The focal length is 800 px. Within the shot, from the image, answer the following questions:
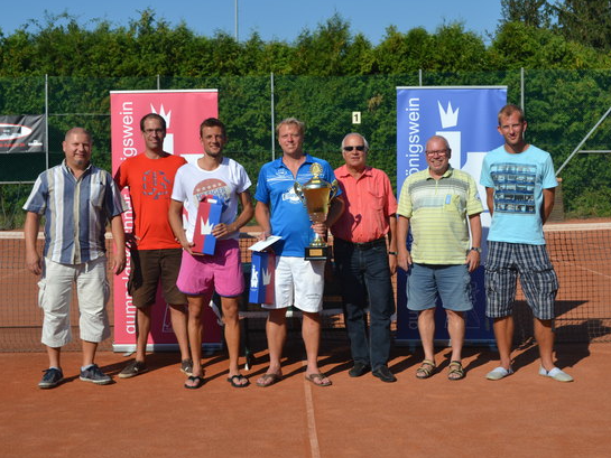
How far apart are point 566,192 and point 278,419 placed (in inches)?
593

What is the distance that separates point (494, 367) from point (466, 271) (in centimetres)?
90

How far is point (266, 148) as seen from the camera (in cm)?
1854

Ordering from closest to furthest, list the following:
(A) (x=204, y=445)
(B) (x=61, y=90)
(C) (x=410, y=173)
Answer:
(A) (x=204, y=445)
(C) (x=410, y=173)
(B) (x=61, y=90)

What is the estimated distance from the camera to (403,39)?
2043 cm

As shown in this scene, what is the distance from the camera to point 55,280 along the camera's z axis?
5954 millimetres

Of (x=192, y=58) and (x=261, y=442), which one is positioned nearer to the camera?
(x=261, y=442)

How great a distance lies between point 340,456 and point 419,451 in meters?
0.46

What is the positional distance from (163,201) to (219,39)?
1487 centimetres

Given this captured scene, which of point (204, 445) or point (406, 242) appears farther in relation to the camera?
point (406, 242)

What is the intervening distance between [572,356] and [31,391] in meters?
4.38

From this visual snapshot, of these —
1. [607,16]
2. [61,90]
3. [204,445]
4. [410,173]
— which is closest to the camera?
[204,445]

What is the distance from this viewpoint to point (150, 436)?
4.86m

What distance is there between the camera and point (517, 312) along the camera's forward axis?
8876 millimetres

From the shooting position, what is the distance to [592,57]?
23.0 metres

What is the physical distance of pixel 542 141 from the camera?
62.1ft

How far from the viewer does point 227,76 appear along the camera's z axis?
19.7 meters

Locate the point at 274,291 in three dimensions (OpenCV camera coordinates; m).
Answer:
(-0.23, 0.47, 5.94)

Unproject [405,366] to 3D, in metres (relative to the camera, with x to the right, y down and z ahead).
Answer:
(0.82, 1.14, 6.60)

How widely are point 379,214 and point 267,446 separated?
7.11 feet

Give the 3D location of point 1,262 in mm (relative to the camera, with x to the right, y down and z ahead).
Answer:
(-5464, 605, 14342)

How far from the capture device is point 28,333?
805 cm

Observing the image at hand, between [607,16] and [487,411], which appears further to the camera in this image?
[607,16]
